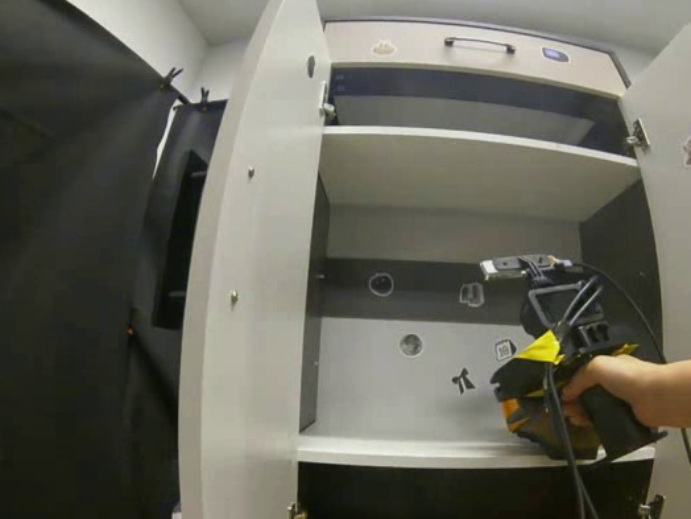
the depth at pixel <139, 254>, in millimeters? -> About 967 mm.
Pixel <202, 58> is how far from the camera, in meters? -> Approximately 2.163 m.
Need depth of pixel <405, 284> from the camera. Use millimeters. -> About 750 mm from the camera.
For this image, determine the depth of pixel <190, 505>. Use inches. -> About 6.7 in from the camera.
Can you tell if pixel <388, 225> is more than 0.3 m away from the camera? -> yes
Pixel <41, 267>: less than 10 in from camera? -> no
